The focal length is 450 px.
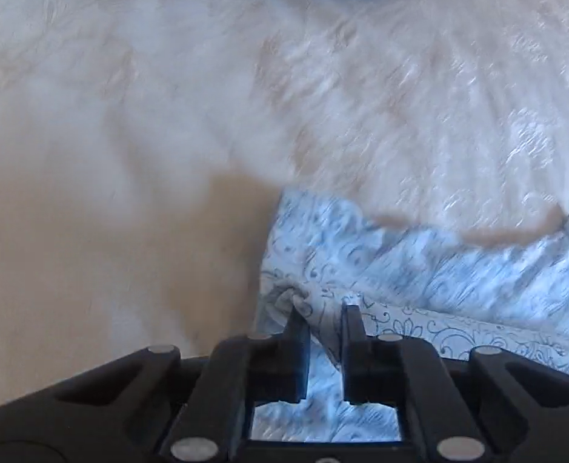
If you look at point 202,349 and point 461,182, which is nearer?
point 202,349

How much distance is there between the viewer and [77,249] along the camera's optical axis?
20.9 cm

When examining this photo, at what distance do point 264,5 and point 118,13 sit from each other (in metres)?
0.113

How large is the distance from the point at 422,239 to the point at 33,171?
0.721ft

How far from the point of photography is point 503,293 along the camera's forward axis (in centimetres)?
25.1

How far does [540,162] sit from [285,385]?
1.007 feet

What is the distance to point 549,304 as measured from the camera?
253 millimetres

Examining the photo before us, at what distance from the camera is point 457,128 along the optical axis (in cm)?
30.3

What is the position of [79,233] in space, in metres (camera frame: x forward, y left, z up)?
(0.213, 0.104, -0.002)

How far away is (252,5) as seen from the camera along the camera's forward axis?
1.038ft

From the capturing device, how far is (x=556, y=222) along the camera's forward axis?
29.3 centimetres

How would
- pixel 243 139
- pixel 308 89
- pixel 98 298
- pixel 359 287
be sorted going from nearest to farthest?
pixel 98 298, pixel 359 287, pixel 243 139, pixel 308 89

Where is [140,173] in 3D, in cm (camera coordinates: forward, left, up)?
(23.6, 7.8, 3.0)

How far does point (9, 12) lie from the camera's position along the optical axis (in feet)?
0.812

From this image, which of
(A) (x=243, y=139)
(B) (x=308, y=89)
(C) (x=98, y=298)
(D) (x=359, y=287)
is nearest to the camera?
(C) (x=98, y=298)

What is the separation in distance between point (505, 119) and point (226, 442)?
1.107 ft

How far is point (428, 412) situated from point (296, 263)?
153 millimetres

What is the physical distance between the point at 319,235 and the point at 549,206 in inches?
7.56

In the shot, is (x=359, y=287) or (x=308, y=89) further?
(x=308, y=89)

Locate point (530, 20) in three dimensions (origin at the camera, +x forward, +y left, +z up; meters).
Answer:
(0.412, -0.271, 0.235)

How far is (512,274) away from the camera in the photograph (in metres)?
0.254

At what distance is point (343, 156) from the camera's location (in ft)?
0.891

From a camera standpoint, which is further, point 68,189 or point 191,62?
point 191,62
